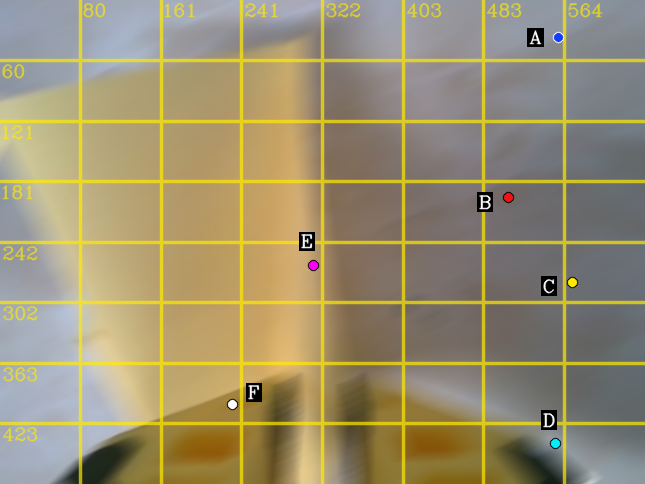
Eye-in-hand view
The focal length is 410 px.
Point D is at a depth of 0.110 metres.
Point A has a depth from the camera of 0.107 metres.
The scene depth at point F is 0.076 metres.
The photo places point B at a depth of 0.113 metres.
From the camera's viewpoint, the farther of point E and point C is point E.
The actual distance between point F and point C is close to 0.090 metres.
